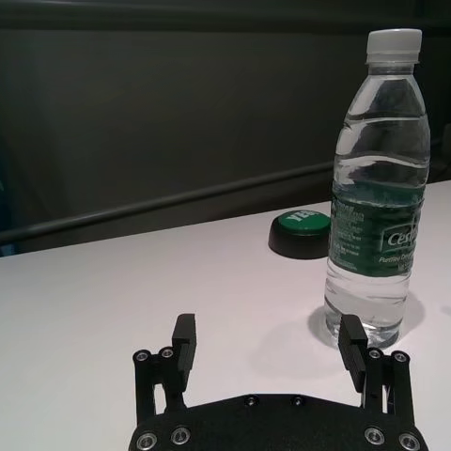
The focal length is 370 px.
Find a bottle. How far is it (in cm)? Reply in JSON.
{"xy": [381, 152], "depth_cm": 23.9}
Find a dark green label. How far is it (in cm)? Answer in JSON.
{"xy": [371, 241], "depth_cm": 26.0}
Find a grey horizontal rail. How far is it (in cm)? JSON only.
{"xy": [56, 225], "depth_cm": 67.9}
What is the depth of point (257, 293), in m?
0.377
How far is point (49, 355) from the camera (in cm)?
30.2
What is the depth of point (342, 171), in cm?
26.0
